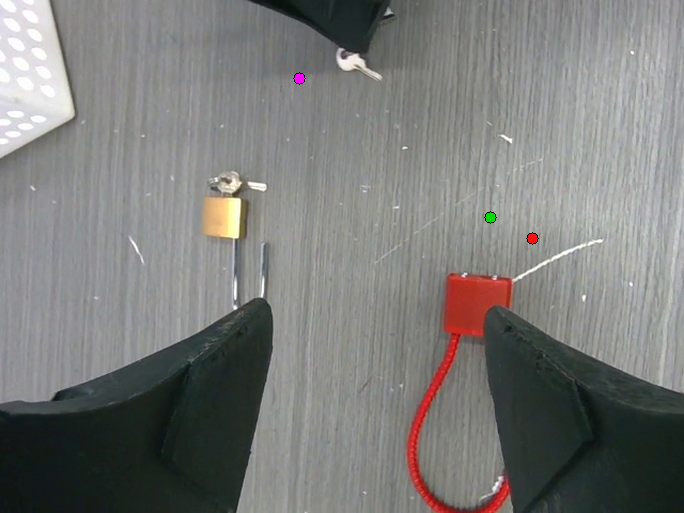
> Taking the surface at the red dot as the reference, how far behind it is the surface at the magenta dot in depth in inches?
2.3 inches
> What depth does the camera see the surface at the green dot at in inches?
9.7 inches
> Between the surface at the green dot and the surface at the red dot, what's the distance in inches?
1.0 inches
